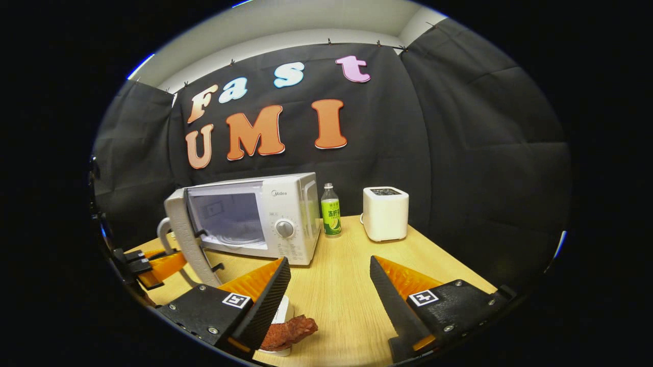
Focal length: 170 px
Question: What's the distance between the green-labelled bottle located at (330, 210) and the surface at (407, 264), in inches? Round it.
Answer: 12 in or so.

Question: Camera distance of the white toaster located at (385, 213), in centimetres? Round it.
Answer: Approximately 42 cm.

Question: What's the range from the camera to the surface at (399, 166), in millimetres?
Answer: About 744 mm from the camera.

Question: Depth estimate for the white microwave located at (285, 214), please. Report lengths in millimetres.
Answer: Its depth is about 335 mm.

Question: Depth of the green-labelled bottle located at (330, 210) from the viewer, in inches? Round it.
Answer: It's 21 in away.

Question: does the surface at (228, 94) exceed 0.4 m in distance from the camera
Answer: yes

